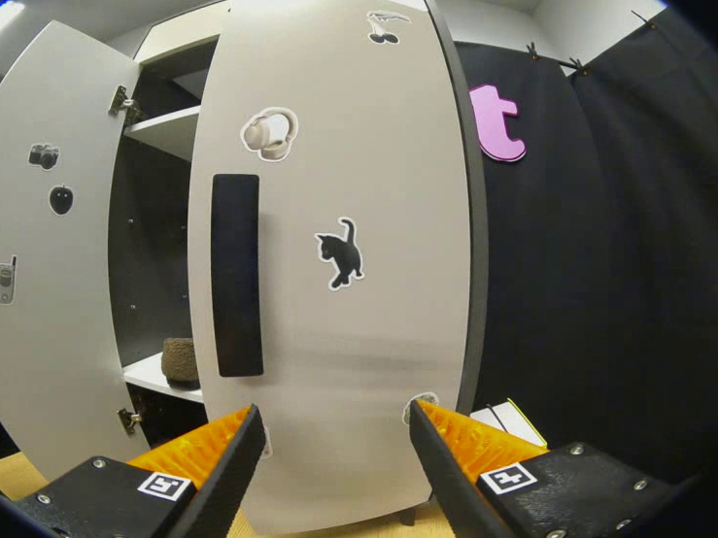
- Give me the depth of pixel (559, 233).
- 26.4 in
- Would you say pixel (514, 299) or pixel (354, 330) is farther from the camera?
- pixel (514, 299)
- If I drew a straight line from pixel (559, 233) to pixel (514, 299), how long would it be?
- 9.1 in
- From this vantage point, how far off is pixel (569, 117)?
- 26.7 in
- Which of these two is further from the camera: pixel (445, 277), pixel (595, 251)?
- pixel (595, 251)
- What depth does the camera see pixel (390, 291) at?
- 11.8 in
